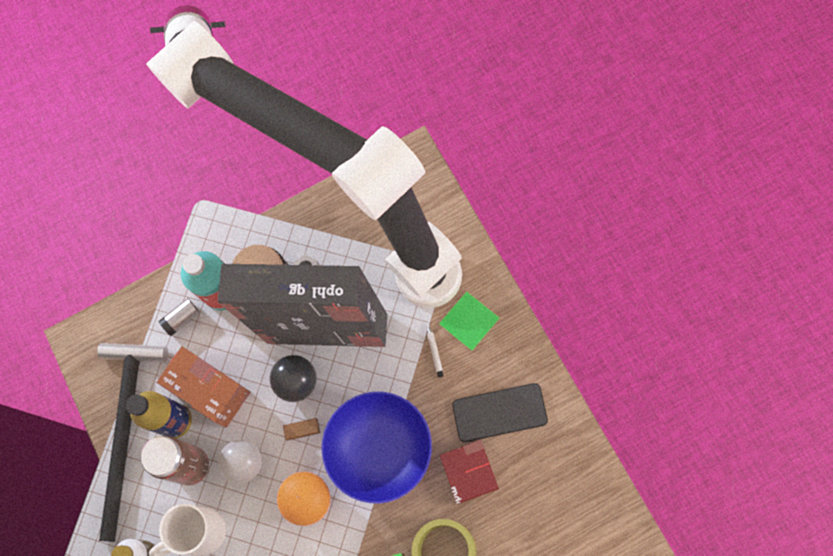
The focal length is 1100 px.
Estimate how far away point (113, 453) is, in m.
1.743
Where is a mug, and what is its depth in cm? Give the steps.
Pixel: (190, 531)
Opposite edges: (160, 529), (225, 529)
Apparent size = 225 - 160 = 65 px
Physical size ≈ 9.9 cm
Depth = focal length · physical size / apparent size = 1100 · 9.9 / 65 = 167.5 cm
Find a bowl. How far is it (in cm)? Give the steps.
Pixel: (377, 447)
Opposite edges: (337, 486), (416, 407)
Apparent size = √((416 - 337)² + (486 - 407)²) = 112 px
Physical size ≈ 17.0 cm
Depth = focal length · physical size / apparent size = 1100 · 17.0 / 112 = 167.0 cm
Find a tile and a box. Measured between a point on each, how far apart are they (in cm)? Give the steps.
Tile: at (468, 321), depth ≈ 175.9 cm
Box: at (468, 472), depth ≈ 167.4 cm
Gap across the image ≈ 22.7 cm
Depth gap = 175.9 - 167.4 = 8.5 cm
Straight-line distance = √(gap across the image² + depth gap²) = √(22.7² + 8.5²) = 24.2 cm
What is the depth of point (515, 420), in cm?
170.4
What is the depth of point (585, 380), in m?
2.572
